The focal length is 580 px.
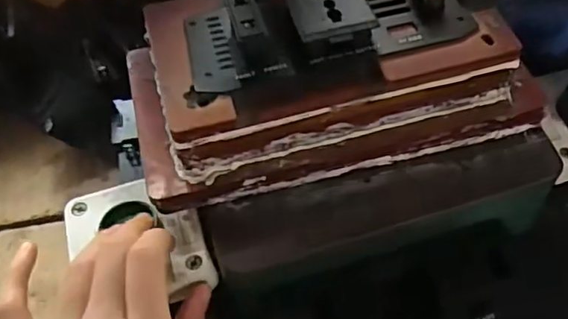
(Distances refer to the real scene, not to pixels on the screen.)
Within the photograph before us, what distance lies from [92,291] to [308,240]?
0.334 feet

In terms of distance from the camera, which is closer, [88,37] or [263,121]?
[263,121]

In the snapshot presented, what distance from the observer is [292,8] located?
11.27 inches

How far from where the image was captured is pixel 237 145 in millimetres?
278

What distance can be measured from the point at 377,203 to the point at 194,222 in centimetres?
9.7

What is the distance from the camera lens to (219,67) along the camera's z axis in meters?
0.284

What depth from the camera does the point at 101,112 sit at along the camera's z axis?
385 millimetres

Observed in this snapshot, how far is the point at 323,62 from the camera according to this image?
11.20 inches

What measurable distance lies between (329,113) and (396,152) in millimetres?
48

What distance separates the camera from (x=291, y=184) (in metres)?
0.304

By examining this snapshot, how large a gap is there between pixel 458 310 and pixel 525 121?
0.365 feet

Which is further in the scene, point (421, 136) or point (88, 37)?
point (88, 37)

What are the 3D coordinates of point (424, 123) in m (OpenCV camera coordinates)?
(0.075, -0.019, 0.300)

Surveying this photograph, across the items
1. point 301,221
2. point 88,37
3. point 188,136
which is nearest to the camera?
point 188,136

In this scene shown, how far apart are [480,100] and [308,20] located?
0.103 meters

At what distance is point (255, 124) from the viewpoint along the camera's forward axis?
272 mm

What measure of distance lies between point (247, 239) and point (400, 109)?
0.334ft

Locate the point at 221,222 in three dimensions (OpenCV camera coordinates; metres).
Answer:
(-0.031, 0.032, 0.298)

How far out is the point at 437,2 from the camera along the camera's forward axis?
0.294m

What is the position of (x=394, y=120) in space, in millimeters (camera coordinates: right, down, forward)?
(58, -21, 298)

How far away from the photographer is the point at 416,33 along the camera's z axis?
290 millimetres

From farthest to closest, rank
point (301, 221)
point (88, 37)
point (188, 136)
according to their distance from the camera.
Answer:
point (88, 37), point (301, 221), point (188, 136)

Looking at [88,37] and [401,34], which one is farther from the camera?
[88,37]
